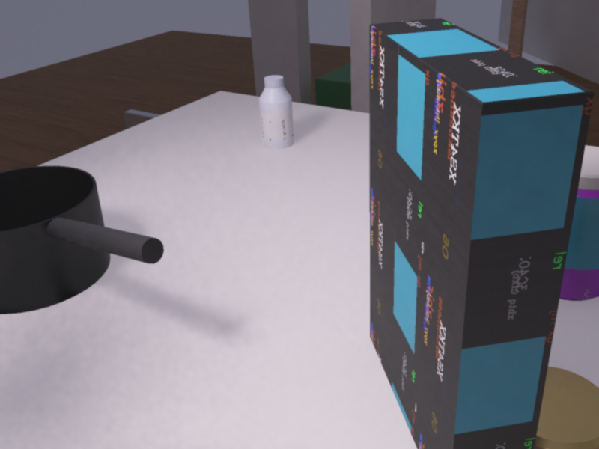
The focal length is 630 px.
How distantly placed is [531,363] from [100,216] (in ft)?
1.640

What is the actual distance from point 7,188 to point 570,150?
0.656 m

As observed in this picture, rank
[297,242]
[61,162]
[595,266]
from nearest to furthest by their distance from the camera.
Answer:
[595,266] < [297,242] < [61,162]

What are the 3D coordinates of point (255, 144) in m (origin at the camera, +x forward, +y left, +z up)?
(1.050, 0.073, 0.133)

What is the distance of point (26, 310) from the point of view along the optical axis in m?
0.654

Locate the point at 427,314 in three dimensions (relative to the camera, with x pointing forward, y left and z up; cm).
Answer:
(40.4, -8.1, -5.8)

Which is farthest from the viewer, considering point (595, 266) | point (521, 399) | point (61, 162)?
point (61, 162)

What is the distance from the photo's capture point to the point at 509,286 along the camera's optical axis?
33.5 centimetres

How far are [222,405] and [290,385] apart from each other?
0.059 meters

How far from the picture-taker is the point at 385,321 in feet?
1.696

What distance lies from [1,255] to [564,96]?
53.5 centimetres

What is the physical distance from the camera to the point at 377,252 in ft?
1.691

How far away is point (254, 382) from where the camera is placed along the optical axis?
543mm

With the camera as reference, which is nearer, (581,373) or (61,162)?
(581,373)

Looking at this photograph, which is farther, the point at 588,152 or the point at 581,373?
the point at 588,152

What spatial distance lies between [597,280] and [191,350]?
1.278 ft

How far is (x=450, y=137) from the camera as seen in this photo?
0.327 meters

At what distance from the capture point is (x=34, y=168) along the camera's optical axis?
75.4cm

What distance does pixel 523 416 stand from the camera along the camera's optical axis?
0.383 m

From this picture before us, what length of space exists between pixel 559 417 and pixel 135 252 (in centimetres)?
34.4

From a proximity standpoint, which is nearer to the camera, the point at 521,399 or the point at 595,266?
the point at 521,399

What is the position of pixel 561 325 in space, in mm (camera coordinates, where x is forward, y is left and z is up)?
(588, -244, -94)

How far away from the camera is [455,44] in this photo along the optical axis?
38.5cm
